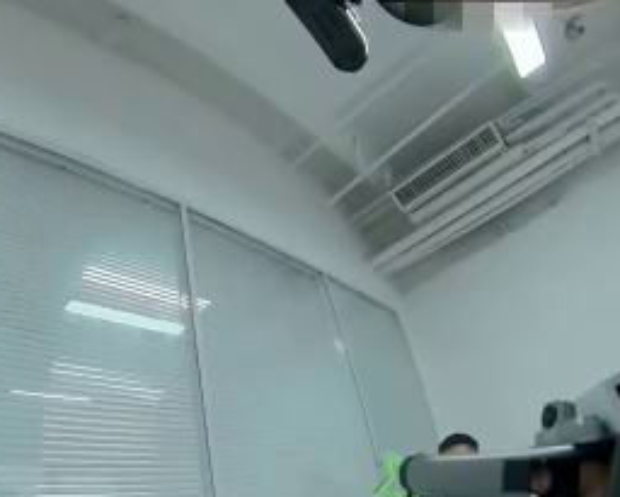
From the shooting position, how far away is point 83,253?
3.393 feet

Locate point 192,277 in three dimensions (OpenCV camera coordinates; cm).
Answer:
(-45.3, 10.6, 137.7)

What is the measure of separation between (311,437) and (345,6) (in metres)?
1.526

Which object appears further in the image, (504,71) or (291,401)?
(504,71)

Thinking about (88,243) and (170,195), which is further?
(170,195)

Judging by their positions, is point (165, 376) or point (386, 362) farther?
point (386, 362)

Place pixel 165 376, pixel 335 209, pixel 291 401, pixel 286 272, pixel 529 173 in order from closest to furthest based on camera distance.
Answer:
1. pixel 165 376
2. pixel 291 401
3. pixel 286 272
4. pixel 529 173
5. pixel 335 209

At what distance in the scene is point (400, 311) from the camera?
321.5 centimetres

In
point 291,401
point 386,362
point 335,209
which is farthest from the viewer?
point 335,209

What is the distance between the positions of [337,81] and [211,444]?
2.300 meters

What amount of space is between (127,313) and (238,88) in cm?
187.3

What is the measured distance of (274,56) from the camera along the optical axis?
218.7 centimetres

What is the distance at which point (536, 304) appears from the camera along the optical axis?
277.9 cm

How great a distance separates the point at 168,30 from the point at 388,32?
1.304m

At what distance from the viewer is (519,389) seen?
8.410 ft

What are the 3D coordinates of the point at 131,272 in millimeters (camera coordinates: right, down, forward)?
(-604, 68, 1155)

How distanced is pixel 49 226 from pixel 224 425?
0.887m

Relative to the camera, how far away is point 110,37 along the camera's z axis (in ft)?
6.052

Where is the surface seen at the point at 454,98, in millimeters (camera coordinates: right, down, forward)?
(1093, -1124, 2788)

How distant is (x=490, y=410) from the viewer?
2583 mm

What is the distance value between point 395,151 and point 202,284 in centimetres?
216.4

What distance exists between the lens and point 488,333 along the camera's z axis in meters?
2.864

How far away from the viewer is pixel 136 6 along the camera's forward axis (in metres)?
1.666
